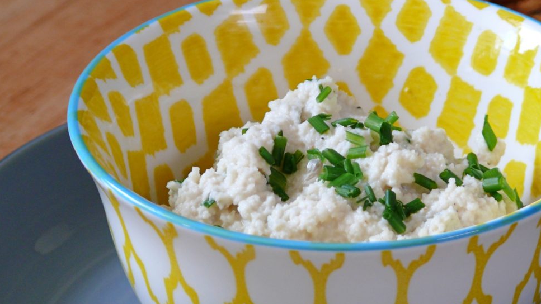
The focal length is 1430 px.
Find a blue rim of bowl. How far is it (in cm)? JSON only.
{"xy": [334, 248], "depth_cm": 27.3}
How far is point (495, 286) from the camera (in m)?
0.291
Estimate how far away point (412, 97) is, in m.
0.374
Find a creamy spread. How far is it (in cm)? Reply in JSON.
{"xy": [342, 175], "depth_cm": 31.3}
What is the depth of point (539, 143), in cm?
34.0
